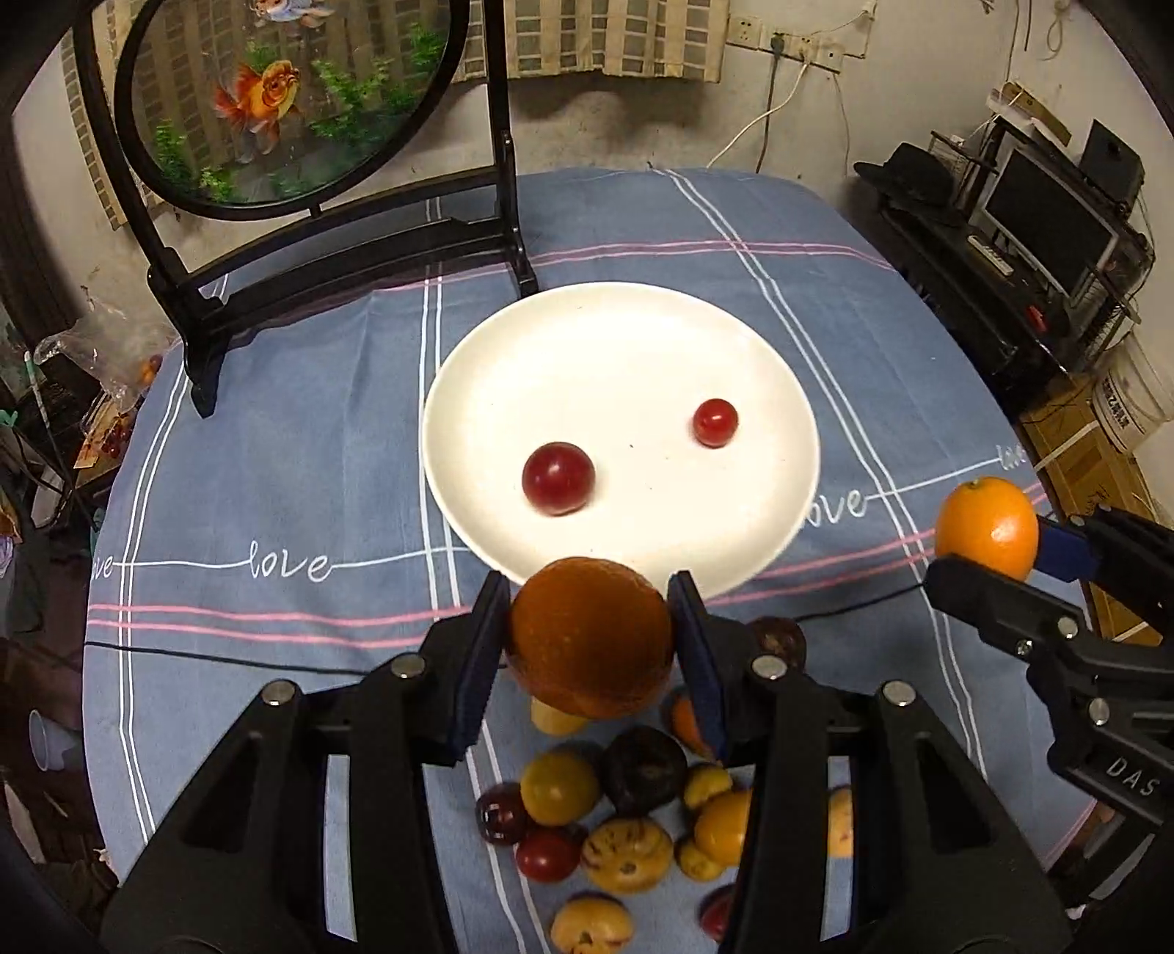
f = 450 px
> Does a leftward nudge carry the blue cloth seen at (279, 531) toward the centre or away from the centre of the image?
Away from the centre
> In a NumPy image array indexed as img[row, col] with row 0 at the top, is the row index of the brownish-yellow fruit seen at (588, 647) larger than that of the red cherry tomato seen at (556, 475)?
Yes
